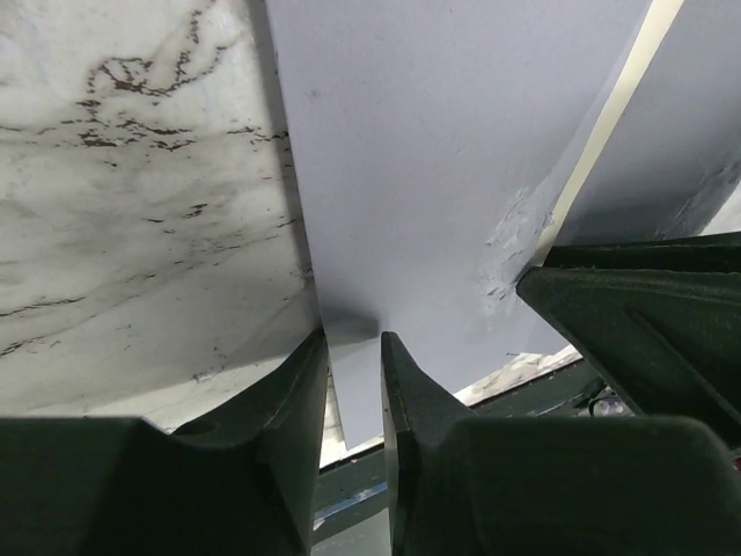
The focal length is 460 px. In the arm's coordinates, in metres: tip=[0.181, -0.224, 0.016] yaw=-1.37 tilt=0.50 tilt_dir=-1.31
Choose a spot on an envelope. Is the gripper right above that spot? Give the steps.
Envelope: pixel (440, 174)
Where the gripper would land: (349, 333)
Offset right in the picture ≈ 0.027 m
Offset up in the picture ≈ 0.056 m
Picture right, in the arm's axes = (cos(yaw), sin(yaw)) = (cos(-1.37), sin(-1.37)) = (0.199, -0.980)
Picture up, in the arm's axes = (-sin(yaw), cos(yaw)) = (0.980, 0.199)
Move = offset right * picture right + offset up * picture up = 0.027 * (0.199, -0.980) + 0.056 * (0.980, 0.199) = (0.060, -0.015) m
Goal = tip + move = (0.181, -0.224) + (0.060, -0.015) = (0.241, -0.239) m
Distance to move = sqrt(0.060^2 + (-0.015)^2) = 0.062 m
Lined up (within 0.02 m)? 0.062 >= 0.02, so no
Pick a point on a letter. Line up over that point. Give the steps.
Letter: pixel (602, 127)
Where the gripper would land: (349, 333)
Offset right in the picture ≈ 0.085 m
Offset up in the picture ≈ 0.054 m
Picture right, in the arm's axes = (cos(yaw), sin(yaw)) = (cos(-1.37), sin(-1.37)) = (0.199, -0.980)
Picture up, in the arm's axes = (-sin(yaw), cos(yaw)) = (0.980, 0.199)
Move = offset right * picture right + offset up * picture up = 0.085 * (0.199, -0.980) + 0.054 * (0.980, 0.199) = (0.070, -0.073) m
Goal = tip + move = (0.181, -0.224) + (0.070, -0.073) = (0.251, -0.297) m
Distance to move = sqrt(0.070^2 + (-0.073)^2) = 0.101 m
Already lined up (within 0.02 m)? 0.101 >= 0.02, so no
